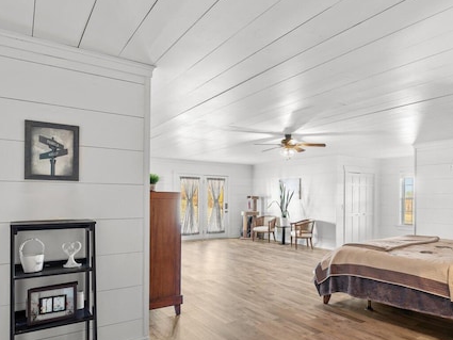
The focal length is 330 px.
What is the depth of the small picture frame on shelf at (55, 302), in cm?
220.3
